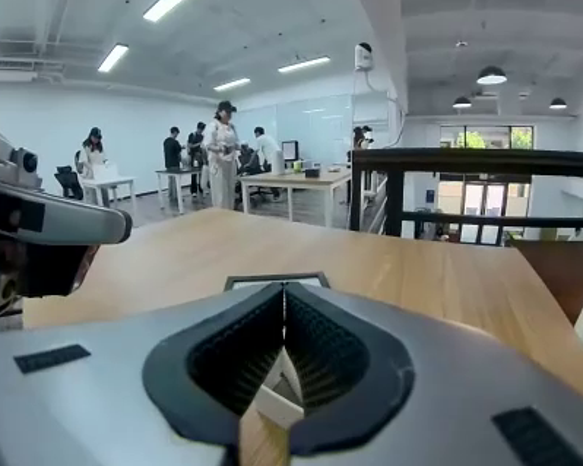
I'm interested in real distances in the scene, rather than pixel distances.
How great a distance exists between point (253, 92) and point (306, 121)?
6.095ft

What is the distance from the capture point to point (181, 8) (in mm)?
2253

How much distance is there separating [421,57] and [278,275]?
5815mm

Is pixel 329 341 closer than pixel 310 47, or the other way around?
pixel 329 341

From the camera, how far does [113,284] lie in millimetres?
423

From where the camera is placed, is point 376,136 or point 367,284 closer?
point 367,284

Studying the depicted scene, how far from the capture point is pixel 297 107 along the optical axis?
5.088 meters

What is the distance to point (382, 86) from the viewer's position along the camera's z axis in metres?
4.170

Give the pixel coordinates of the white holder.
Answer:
[276,392]

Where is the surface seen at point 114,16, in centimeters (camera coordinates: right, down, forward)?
(-312.6, -350.6, 198.0)

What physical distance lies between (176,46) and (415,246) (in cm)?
575.7

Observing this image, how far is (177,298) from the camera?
0.406 meters

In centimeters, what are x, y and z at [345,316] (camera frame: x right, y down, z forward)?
(2.1, 3.3, 8.5)

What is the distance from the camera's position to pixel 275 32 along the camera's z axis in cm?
333.4

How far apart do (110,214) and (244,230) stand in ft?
2.060

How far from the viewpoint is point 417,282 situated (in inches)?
17.07

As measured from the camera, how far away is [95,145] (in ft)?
9.149

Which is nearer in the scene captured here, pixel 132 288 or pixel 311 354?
pixel 311 354
